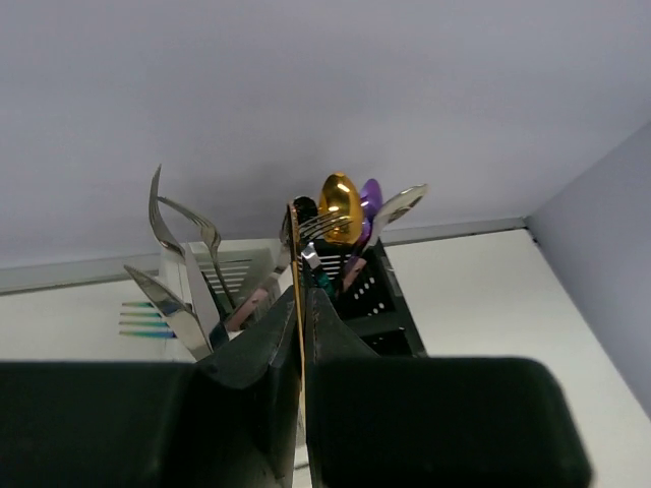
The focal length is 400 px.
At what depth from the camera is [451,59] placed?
356 mm

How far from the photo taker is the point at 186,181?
38.2 centimetres

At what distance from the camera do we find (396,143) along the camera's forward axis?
0.440 m

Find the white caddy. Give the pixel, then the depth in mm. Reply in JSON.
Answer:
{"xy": [229, 269], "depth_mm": 354}

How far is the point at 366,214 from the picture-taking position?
38.8 centimetres

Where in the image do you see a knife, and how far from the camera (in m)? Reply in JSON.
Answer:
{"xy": [199, 285], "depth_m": 0.305}

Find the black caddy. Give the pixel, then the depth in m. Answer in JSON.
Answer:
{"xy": [381, 295], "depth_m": 0.393}

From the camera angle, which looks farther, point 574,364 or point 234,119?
point 574,364

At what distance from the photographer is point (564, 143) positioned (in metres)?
0.569

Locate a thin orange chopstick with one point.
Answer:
(295, 244)

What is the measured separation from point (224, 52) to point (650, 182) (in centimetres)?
66.5

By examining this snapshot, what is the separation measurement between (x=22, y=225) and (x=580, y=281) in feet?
2.706

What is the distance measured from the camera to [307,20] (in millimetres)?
278

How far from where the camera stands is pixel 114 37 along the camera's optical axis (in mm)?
244

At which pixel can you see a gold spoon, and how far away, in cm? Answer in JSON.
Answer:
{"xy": [339, 198], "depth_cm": 35.1}

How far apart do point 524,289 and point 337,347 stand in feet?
2.151

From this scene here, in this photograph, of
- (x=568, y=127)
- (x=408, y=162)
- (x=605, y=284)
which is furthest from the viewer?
(x=605, y=284)

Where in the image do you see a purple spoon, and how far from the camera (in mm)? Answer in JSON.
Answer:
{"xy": [369, 198], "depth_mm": 387}

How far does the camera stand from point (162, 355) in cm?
40.3

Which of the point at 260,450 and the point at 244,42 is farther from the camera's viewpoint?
the point at 244,42

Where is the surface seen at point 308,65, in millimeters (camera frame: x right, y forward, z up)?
(-10, 312, 146)

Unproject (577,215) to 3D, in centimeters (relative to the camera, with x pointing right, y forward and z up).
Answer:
(46.0, 70.7, 6.3)

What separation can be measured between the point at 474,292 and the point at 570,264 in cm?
25.8
